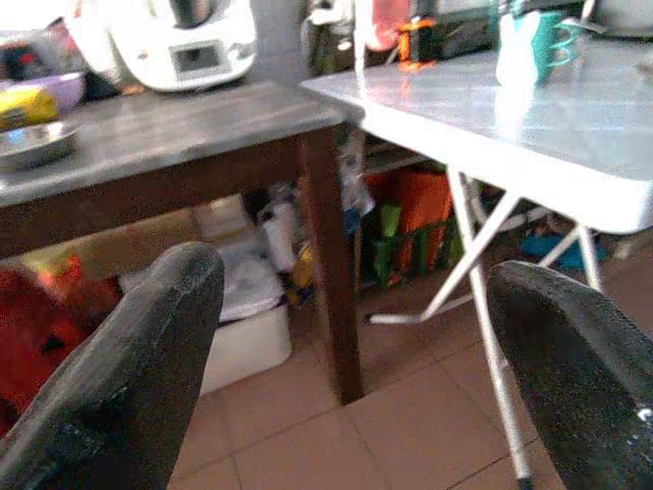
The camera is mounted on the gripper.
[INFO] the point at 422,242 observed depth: 124.9 centimeters.
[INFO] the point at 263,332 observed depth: 105.8 centimeters.
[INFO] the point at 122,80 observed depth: 104.0 centimeters.
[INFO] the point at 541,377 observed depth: 8.0 centimeters.
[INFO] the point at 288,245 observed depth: 114.0 centimeters.
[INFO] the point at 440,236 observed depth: 125.8 centimeters.
